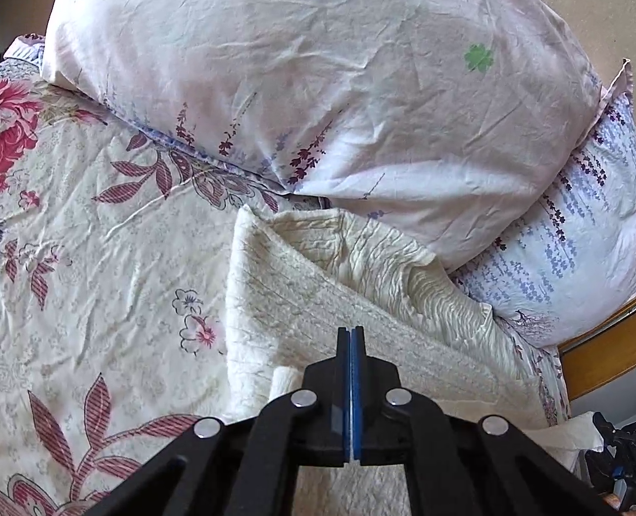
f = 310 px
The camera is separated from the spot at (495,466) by 4.9 cm.
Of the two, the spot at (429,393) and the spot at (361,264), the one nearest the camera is the spot at (429,393).
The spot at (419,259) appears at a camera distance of 27.8 cm.
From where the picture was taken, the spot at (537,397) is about 36.4 cm away.
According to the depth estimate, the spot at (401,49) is 16.4 cm from the camera.
